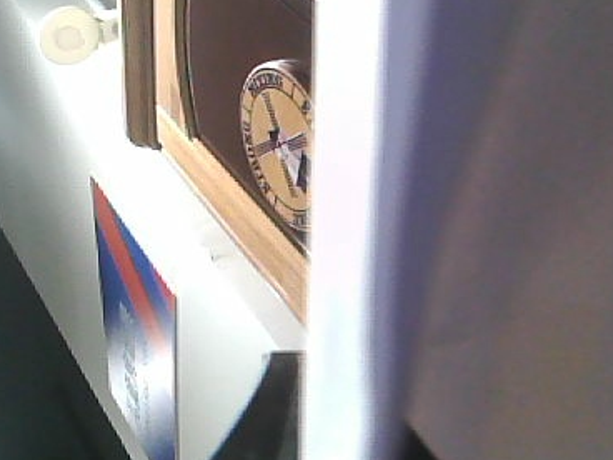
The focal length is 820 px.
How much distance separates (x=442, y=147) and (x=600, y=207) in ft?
0.35

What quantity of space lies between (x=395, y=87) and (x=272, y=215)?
77.4 cm

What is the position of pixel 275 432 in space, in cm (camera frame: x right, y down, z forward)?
(-0.3, 2.2, 9.2)

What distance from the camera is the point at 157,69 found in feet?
3.27

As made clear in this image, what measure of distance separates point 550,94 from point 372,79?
26.4 centimetres

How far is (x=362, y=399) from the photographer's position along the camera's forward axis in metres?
0.10

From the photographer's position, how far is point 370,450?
0.293 feet

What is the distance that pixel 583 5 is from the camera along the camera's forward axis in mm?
322

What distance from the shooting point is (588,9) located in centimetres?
31.6

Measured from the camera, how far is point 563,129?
1.066ft

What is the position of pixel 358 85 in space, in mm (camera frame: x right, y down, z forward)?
(6, -16, 92)

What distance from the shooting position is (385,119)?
9.4cm

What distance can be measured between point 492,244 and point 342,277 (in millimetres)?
285

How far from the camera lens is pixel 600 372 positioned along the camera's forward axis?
235 mm

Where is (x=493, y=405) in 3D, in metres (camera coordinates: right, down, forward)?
(0.076, 0.072, 0.339)

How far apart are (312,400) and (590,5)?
261 millimetres

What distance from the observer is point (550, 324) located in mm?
286

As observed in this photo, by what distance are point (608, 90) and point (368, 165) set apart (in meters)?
0.23
